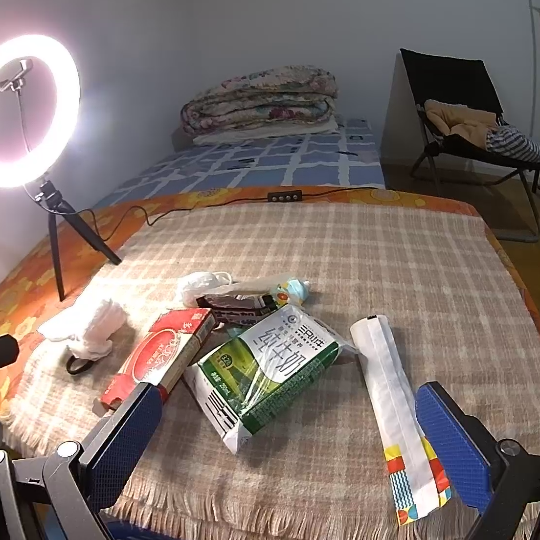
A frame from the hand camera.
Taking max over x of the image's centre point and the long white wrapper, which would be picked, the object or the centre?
the object

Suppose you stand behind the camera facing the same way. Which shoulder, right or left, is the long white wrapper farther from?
left

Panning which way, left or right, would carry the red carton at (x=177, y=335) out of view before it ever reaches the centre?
right

